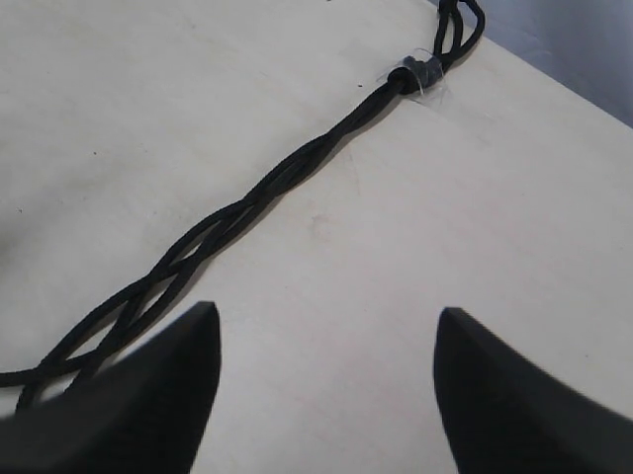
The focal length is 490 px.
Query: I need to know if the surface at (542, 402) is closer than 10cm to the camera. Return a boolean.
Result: true
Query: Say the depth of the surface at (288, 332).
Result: around 28.0cm
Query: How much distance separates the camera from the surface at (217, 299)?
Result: around 28.4cm
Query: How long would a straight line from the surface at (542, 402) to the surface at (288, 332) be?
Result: around 21.4cm
